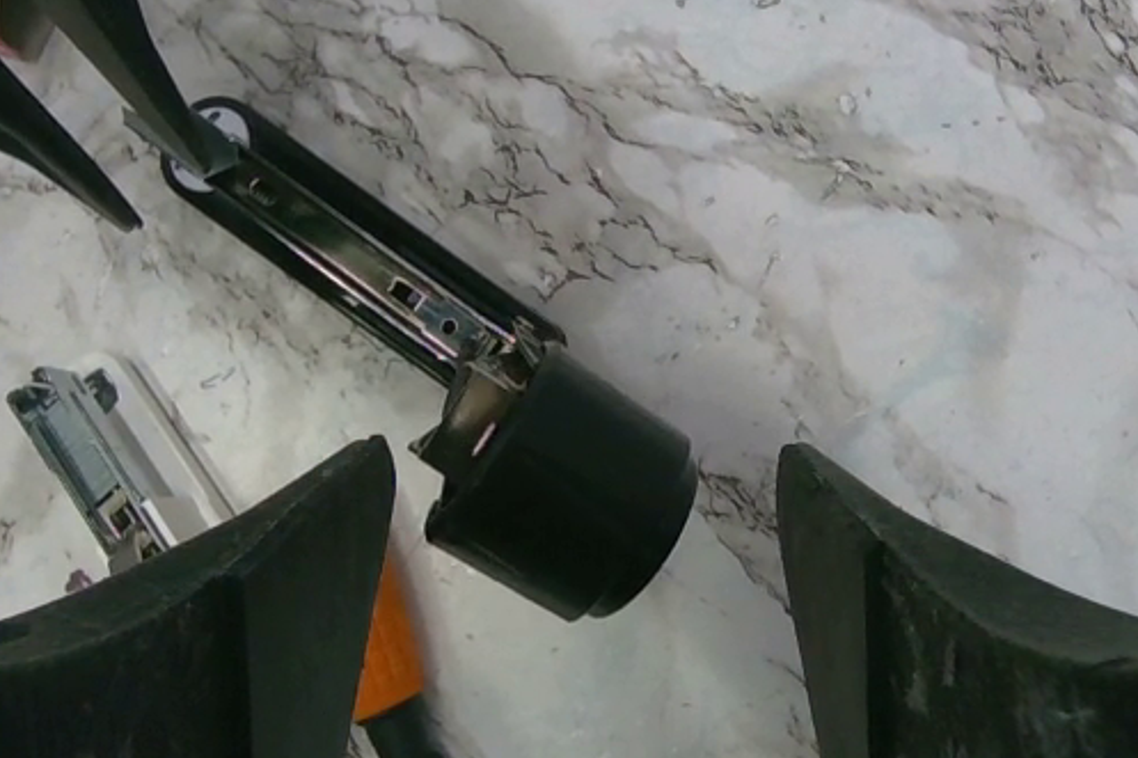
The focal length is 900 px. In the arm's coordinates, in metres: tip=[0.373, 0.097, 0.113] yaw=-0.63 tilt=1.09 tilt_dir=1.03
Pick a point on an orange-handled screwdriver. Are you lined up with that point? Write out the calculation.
Orange-handled screwdriver: pixel (390, 711)
Going straight down, the gripper lands at: (578, 467)
Offset right in the image ~ -0.072 m
Offset up in the image ~ -0.055 m
Image right, in the arm's axes = (cos(yaw), sin(yaw)) = (cos(-0.63), sin(-0.63)) = (0.808, -0.589)
Image up, in the arm's axes = (-sin(yaw), cos(yaw)) = (0.589, 0.808)
Move = offset right * image right + offset up * image up = -0.072 * (0.808, -0.589) + (-0.055) * (0.589, 0.808) = (-0.091, -0.002) m
New position = tip + move = (0.373, 0.097) + (-0.091, -0.002) = (0.282, 0.095) m
Length of the move = sqrt((-0.091)**2 + (-0.002)**2) = 0.091 m
Lined up (within 0.02 m)? 0.091 >= 0.02, so no
